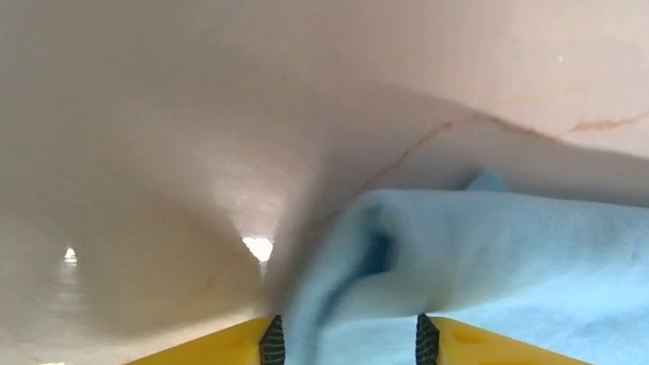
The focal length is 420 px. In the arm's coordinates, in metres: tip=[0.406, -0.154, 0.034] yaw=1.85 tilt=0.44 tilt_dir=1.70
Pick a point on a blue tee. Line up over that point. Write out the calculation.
Blue tee: at (534, 289)
Going straight down, the gripper lands at: (334, 314)
Offset right in the image ≈ 0.056 m
Offset up in the image ≈ -0.008 m, ignoring height (the point only appears above the landing spot because of the viewpoint)
Image right, in the arm's axes = (cos(yaw), sin(yaw)) = (cos(1.85), sin(1.85)) = (-0.276, 0.961)
Image up, in the arm's axes = (-sin(yaw), cos(yaw)) = (-0.961, -0.276)
Move = offset right · image right + offset up · image up = 0.056 · (-0.276, 0.961) + (-0.008) · (-0.961, -0.276) = (-0.008, 0.056) m
Goal = tip + move = (0.406, -0.154) + (-0.008, 0.056) = (0.398, -0.098) m
Length of the move = √((-0.008)² + 0.056²) = 0.057 m
Lined up before the move (within 0.02 m)? 0.057 ≥ 0.02, so no
